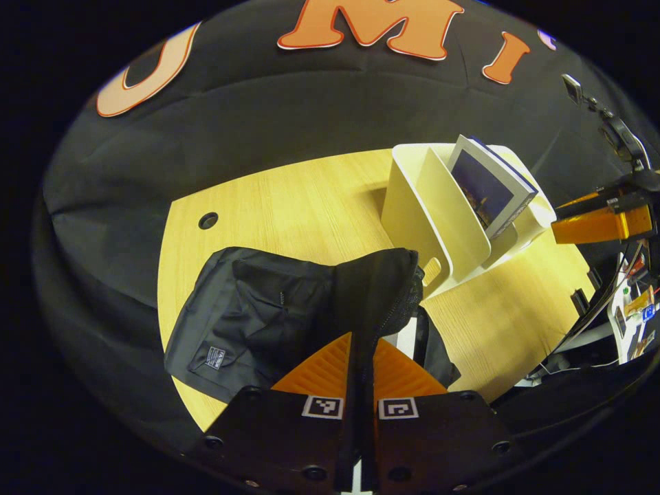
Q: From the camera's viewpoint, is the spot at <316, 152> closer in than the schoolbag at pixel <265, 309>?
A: no
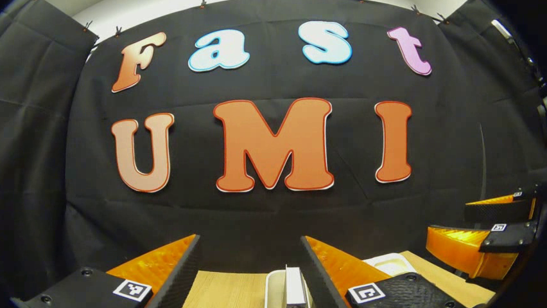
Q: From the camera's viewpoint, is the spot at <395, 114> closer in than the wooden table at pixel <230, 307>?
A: no
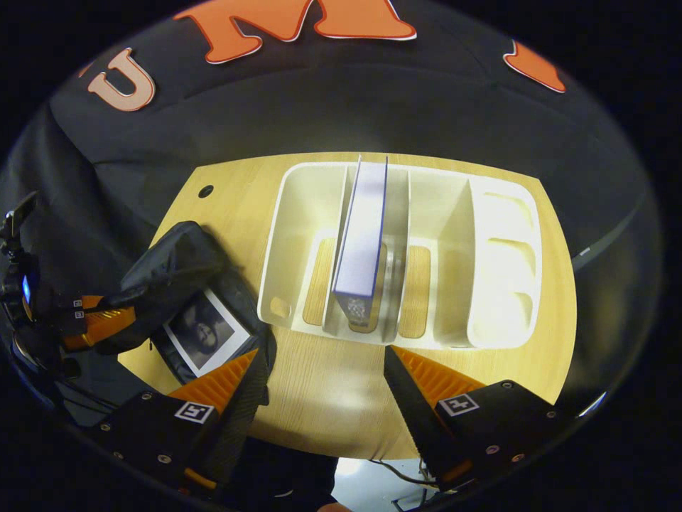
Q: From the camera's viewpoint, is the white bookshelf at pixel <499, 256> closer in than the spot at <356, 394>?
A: yes
